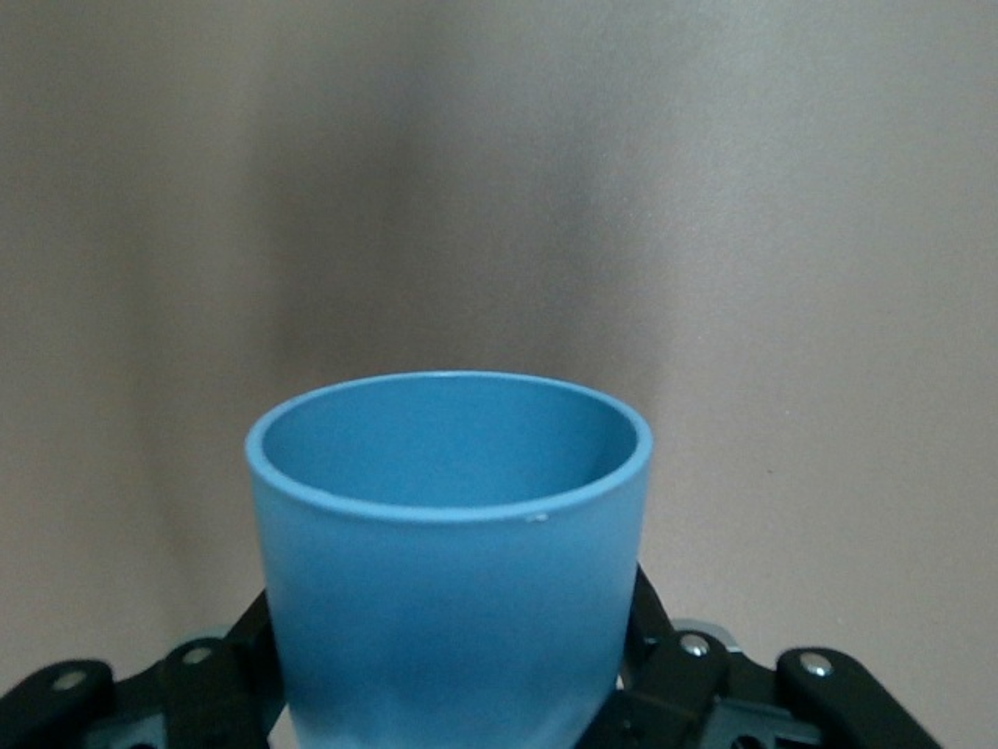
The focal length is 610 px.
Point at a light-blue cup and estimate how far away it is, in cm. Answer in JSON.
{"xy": [448, 515], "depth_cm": 9.2}
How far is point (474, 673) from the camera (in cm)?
9.8
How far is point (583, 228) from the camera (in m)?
0.227
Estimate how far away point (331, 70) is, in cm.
23.4
